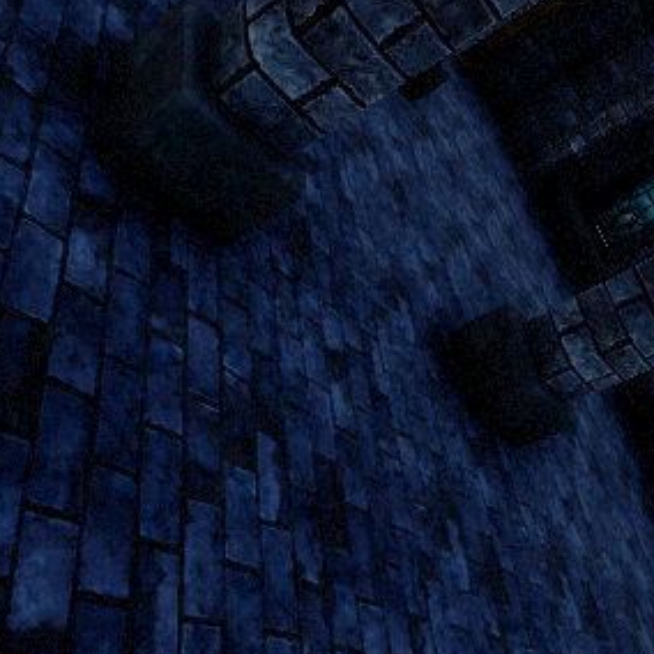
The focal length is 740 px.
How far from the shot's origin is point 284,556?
110 inches

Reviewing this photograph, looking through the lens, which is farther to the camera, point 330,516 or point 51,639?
point 330,516

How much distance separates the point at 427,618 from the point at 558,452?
3.24 m

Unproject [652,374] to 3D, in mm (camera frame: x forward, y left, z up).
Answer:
(9312, -4147, -558)

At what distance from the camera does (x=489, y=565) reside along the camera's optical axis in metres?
4.19

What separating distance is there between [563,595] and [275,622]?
2944 mm

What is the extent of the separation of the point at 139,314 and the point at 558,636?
3.33m

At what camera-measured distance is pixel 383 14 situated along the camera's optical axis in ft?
8.22

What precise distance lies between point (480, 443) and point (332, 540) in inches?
81.2

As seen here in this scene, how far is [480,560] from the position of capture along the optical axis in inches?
162

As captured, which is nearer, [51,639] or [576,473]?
[51,639]

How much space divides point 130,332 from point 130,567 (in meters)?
0.79

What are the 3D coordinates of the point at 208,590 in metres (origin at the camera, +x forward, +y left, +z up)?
(2.42, 0.36, -0.81)

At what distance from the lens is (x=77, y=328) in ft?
7.95

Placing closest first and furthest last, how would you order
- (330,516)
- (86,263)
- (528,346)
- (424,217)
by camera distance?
(86,263) < (330,516) < (528,346) < (424,217)

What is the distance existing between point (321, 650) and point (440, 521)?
135 cm

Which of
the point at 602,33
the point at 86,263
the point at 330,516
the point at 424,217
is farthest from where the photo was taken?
the point at 602,33

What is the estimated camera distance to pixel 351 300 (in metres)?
4.23

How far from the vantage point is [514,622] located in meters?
4.14

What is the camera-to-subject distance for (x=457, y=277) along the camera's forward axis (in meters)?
6.16

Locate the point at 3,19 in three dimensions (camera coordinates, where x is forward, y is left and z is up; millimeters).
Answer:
(2758, 1237, 1187)

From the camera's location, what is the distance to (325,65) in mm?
2660

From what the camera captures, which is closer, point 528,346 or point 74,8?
point 74,8
